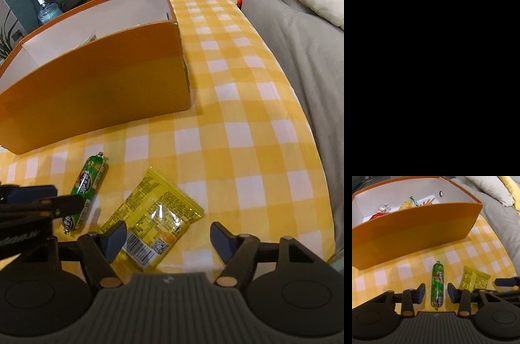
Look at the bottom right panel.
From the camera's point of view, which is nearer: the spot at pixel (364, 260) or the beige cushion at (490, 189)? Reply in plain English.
In this photo, of the spot at pixel (364, 260) and the beige cushion at (490, 189), the one closer to the camera is the spot at pixel (364, 260).

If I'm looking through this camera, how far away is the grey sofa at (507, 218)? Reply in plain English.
The z-distance from the camera to the grey sofa at (507, 218) is 39.3 centimeters.

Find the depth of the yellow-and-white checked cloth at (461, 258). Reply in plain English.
The camera is separated from the yellow-and-white checked cloth at (461, 258) by 22.2 centimeters.

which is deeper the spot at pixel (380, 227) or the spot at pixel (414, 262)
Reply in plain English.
Looking at the spot at pixel (380, 227) and the spot at pixel (414, 262), the one further back is the spot at pixel (414, 262).

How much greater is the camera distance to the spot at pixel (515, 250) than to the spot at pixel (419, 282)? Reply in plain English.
The depth of the spot at pixel (515, 250) minus the depth of the spot at pixel (419, 282) comes out to 16.1 centimeters.

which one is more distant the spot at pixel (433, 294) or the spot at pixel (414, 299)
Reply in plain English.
Of the spot at pixel (433, 294) and the spot at pixel (414, 299), the more distant from the viewpoint is the spot at pixel (433, 294).

